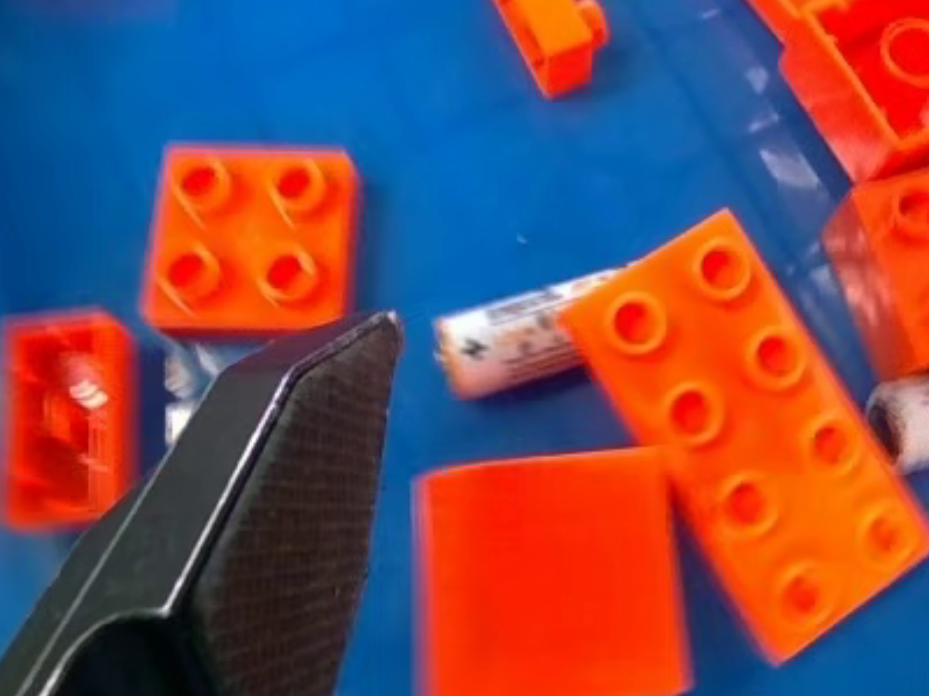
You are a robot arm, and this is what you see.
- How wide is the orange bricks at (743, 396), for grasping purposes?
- 0.029 m
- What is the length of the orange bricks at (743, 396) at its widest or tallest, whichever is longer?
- 0.057 m
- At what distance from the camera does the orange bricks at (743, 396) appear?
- 0.133 m
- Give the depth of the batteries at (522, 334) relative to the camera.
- 0.138 m
